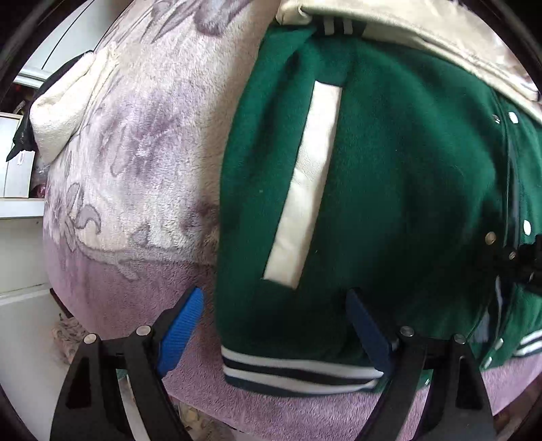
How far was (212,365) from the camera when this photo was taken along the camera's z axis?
0.186 m

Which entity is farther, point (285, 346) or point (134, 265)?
point (134, 265)

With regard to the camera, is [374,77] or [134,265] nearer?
[374,77]

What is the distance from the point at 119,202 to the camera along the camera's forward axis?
22.2 centimetres

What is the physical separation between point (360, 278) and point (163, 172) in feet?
0.705

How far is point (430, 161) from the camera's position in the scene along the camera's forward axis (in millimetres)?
107

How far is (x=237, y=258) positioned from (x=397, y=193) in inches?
4.57

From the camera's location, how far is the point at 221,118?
18.0 cm

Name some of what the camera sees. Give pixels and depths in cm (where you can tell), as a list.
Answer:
- green varsity jacket (400, 189): 11.7 cm
- striped hem (298, 369): 13.1 cm
- cream fuzzy garment (57, 115)
- pink floral fleece blanket (135, 152): 21.5 cm

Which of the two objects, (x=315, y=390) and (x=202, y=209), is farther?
(x=202, y=209)

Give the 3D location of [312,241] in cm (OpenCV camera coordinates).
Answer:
(2.7, 0.9, 13.2)

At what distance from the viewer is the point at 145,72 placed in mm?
217

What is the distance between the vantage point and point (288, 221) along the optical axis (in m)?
0.134

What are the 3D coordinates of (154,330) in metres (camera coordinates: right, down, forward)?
(-0.051, 0.045, 0.073)

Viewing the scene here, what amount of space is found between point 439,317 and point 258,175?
165 millimetres

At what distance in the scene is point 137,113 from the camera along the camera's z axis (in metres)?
0.216

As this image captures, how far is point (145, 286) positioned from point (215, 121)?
0.671ft

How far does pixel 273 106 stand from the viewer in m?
0.135
